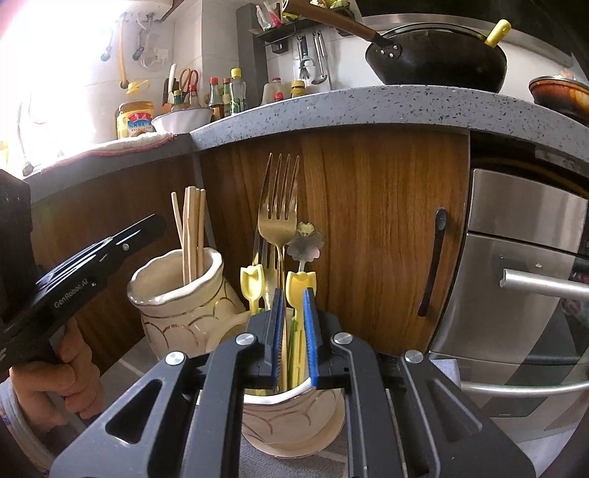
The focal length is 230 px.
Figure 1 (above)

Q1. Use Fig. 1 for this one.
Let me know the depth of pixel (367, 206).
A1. I'd estimate 278 mm.

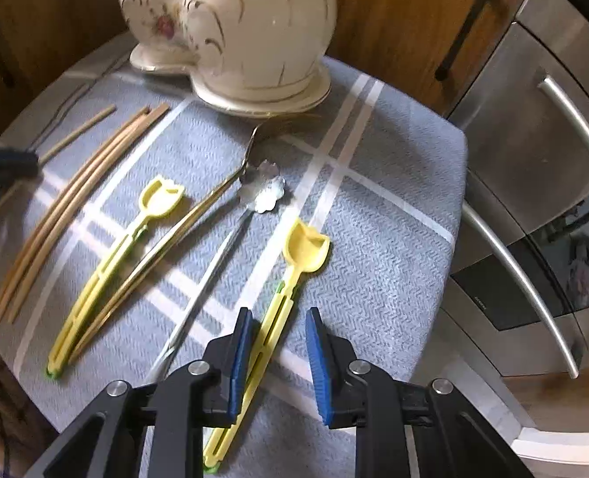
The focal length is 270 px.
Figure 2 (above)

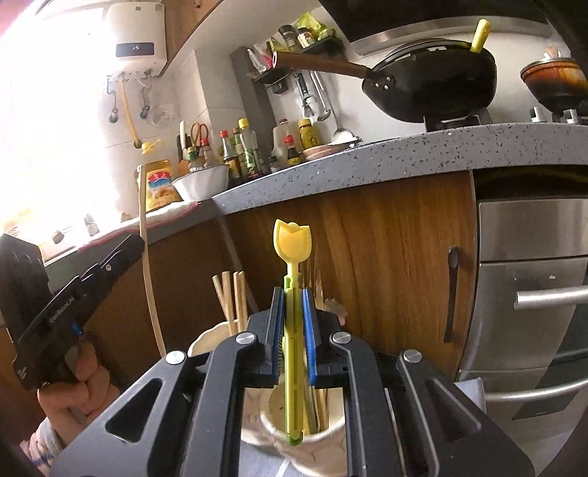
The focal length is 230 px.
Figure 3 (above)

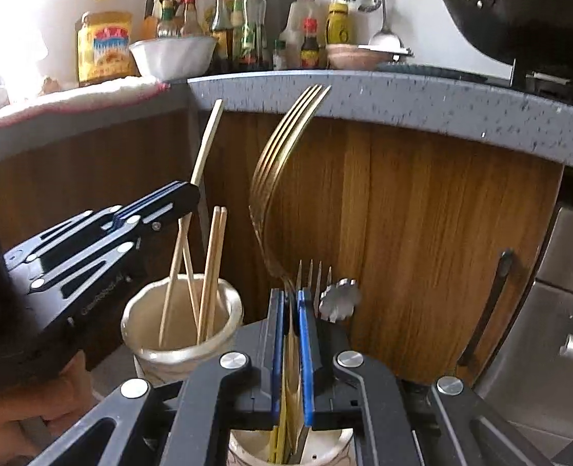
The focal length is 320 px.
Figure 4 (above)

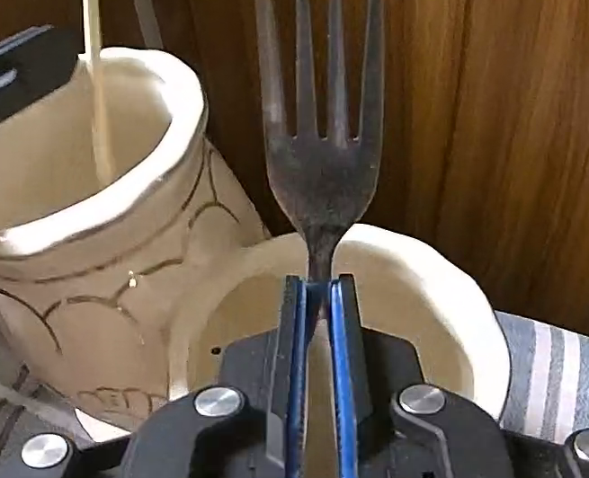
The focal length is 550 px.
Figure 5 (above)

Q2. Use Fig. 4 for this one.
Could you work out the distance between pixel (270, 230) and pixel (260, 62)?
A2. Just about 448 mm.

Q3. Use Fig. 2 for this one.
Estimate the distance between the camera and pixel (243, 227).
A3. Roughly 148 mm from the viewpoint.

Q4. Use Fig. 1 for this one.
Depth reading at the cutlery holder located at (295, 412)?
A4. Looks like 103 mm.

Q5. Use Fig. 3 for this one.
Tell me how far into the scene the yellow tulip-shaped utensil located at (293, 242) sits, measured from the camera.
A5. Approximately 133 mm.

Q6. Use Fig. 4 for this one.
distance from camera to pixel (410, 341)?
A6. Somewhere near 357 mm.

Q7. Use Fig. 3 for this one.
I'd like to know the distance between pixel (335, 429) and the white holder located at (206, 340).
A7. Around 160 mm, point to point.

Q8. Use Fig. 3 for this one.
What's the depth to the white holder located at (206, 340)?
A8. Looks like 215 mm.

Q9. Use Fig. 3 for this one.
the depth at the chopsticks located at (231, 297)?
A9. Maybe 230 mm.

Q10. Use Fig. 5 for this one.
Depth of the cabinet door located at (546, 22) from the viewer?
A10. About 246 mm from the camera.

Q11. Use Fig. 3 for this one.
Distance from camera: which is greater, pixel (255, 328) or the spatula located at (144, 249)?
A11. The spatula located at (144, 249) is deeper.

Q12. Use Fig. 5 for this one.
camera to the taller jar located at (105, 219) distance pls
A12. Estimated at 116 mm.

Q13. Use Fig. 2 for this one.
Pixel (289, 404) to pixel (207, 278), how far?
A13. Roughly 76 mm in a straight line.

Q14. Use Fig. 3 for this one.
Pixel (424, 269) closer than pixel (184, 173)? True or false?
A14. true

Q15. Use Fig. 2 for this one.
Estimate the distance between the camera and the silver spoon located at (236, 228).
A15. Depth: 143 mm.

